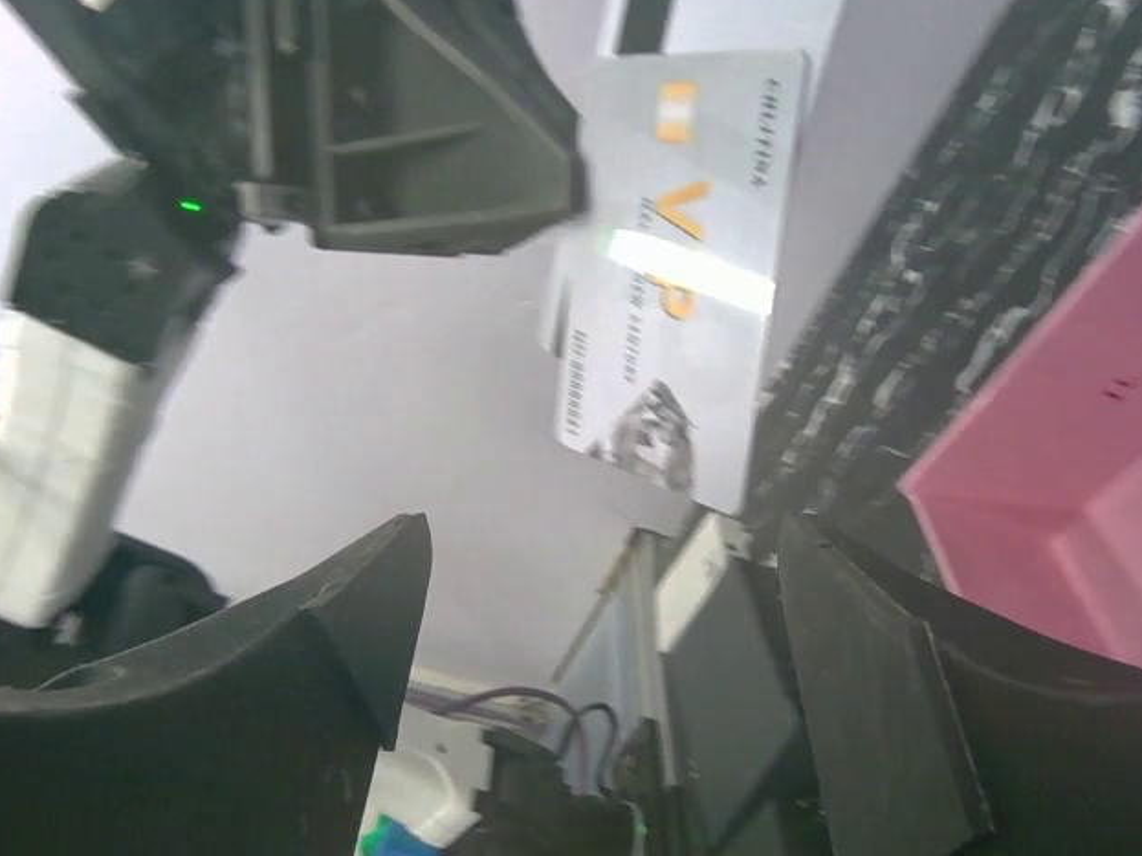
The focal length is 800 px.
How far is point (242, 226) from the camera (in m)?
0.317
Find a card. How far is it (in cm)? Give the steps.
Pixel: (690, 131)
Edge pixels: (641, 476), (702, 53)
Size in pixels = sqrt((702 - 641)^2 + (476 - 53)^2) = 427 px
True size: about 8.3 cm
Distance = focal length * true size / size in pixels = 800 * 8.3 / 427 = 15.6 cm
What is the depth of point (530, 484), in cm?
78.5
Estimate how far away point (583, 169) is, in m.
0.171
